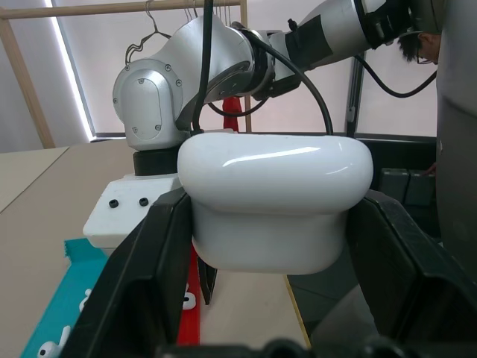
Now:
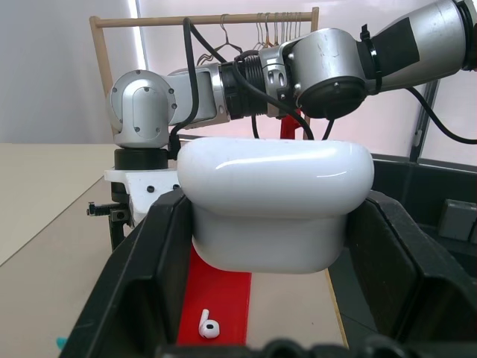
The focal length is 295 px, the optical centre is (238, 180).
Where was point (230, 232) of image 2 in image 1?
moved
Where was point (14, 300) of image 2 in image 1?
out of view
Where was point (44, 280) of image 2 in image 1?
out of view
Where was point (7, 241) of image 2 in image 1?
out of view
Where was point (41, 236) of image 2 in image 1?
out of view
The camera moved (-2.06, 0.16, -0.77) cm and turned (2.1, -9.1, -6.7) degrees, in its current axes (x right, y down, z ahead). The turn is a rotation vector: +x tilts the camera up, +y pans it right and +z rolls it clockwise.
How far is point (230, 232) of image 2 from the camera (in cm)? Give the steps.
In image 1: it moved, so can't triangulate
Depth by eye ~ 9.0 cm
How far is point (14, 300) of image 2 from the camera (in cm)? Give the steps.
In image 1: out of view, so can't triangulate
Depth by eye ~ 28.4 cm
